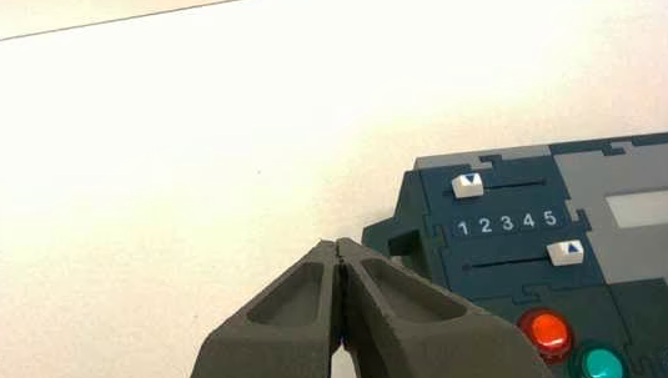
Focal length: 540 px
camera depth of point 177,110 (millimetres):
514
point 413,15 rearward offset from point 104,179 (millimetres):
111
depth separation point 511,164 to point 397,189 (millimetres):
84
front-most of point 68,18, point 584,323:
point 584,323
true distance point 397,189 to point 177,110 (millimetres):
223
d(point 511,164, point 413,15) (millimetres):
258
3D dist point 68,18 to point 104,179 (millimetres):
199
